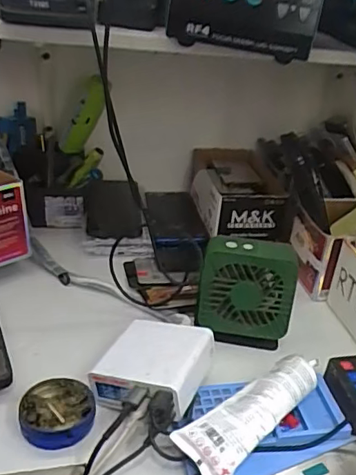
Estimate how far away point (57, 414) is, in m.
0.43
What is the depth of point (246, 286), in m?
0.52
